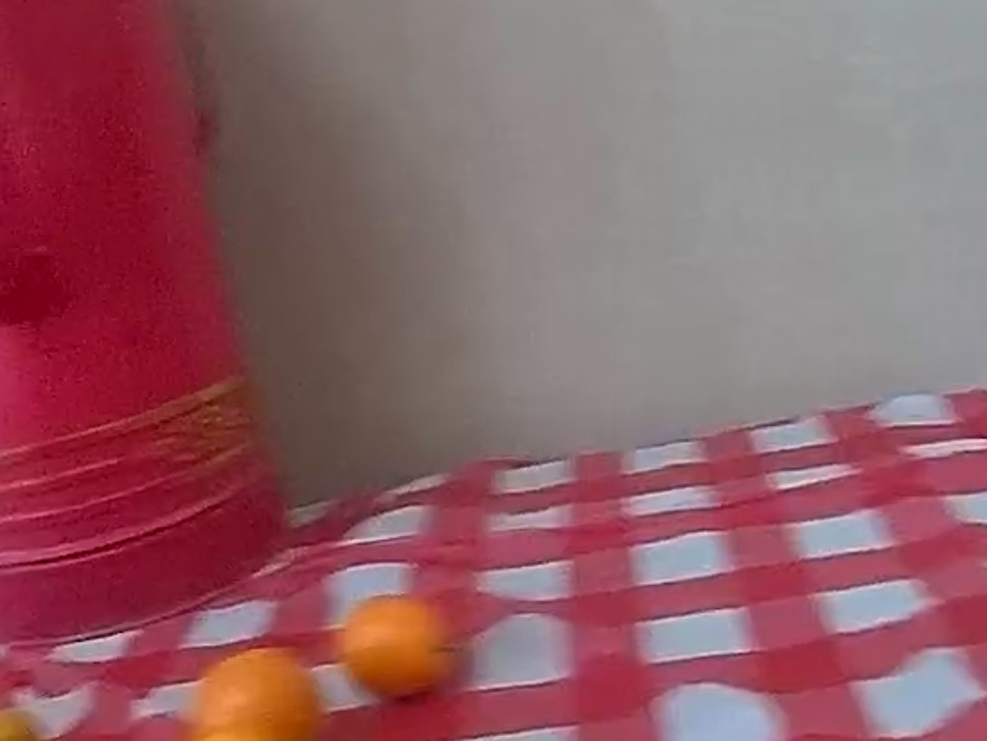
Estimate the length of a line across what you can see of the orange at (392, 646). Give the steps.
Real size ~ 3.4 cm
Edge pixels: (338, 646), (453, 646)
Apparent size = 453 - 338 = 115 px
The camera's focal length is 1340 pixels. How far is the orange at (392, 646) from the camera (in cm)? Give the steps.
Depth = focal length * real size / apparent size = 1340 * 3.4 / 115 = 39.6 cm
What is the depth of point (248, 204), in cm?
59.8
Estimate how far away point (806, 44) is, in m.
0.570
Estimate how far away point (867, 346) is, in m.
0.610
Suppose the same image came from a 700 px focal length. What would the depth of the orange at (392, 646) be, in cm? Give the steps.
Depth = focal length * real size / apparent size = 700 * 3.4 / 115 = 20.7 cm
